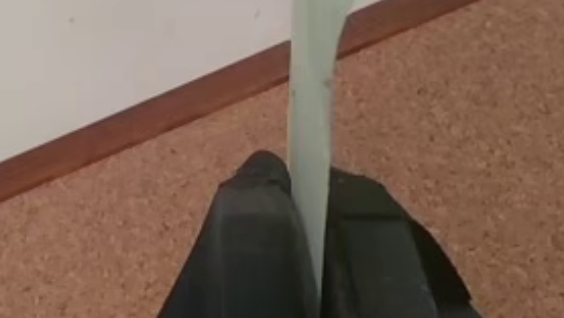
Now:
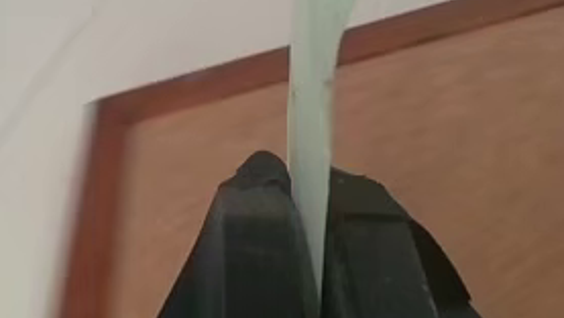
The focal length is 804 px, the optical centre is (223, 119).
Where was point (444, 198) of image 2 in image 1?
hidden
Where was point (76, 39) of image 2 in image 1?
out of view
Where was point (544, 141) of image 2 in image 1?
hidden
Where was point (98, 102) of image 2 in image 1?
out of view
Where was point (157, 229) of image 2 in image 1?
out of view
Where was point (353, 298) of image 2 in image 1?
on the gripper
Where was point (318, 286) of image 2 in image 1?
on the gripper
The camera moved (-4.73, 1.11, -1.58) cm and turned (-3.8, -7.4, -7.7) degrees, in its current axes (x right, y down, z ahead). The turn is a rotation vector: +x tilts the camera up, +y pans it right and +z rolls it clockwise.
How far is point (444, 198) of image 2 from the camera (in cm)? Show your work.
In image 1: hidden, so can't triangulate
Estimated depth ≈ 21.5 cm
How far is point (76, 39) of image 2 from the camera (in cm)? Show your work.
In image 1: out of view, so can't triangulate
Estimated depth ≈ 37.9 cm
